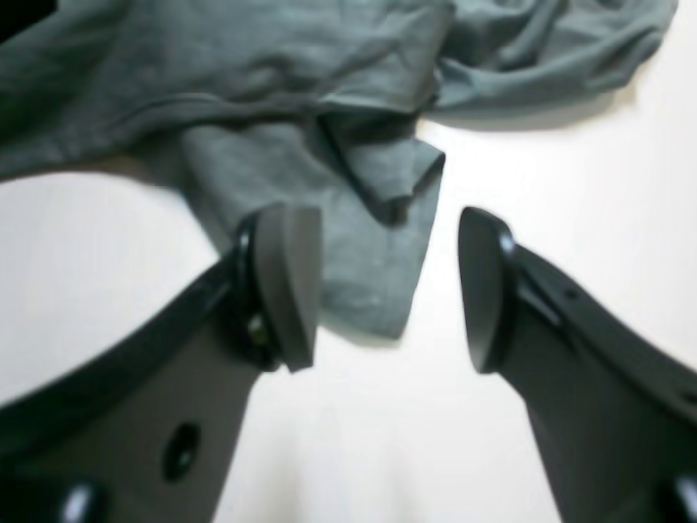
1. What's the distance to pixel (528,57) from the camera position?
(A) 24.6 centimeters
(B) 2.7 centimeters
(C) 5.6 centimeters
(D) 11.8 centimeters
A
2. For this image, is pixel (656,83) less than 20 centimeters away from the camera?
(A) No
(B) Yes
A
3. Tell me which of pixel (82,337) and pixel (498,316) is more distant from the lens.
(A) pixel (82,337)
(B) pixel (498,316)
A
